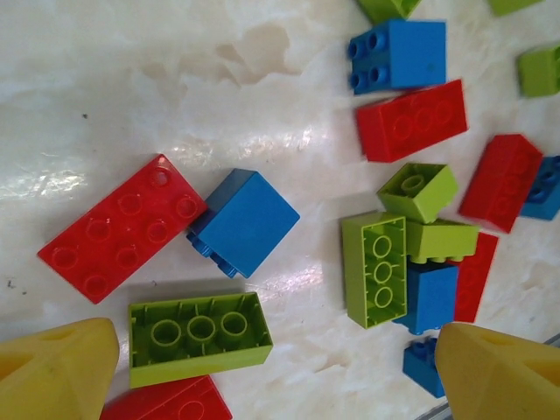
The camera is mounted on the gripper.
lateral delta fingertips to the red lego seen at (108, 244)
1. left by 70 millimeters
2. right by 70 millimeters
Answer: 1.
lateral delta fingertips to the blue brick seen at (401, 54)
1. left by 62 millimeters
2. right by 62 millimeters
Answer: 2.
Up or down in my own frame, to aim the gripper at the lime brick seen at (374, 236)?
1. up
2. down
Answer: 2.
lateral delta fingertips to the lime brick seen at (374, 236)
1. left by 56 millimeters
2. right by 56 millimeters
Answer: 2.
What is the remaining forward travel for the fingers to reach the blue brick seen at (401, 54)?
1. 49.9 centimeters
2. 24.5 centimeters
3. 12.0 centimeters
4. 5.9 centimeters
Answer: 3.
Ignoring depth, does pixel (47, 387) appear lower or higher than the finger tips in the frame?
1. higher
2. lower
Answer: 2.
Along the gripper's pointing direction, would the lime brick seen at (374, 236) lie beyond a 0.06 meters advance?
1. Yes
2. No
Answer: 1.
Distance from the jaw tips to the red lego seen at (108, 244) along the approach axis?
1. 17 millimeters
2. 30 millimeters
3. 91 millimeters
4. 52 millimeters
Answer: 4.
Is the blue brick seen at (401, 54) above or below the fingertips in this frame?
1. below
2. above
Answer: 2.
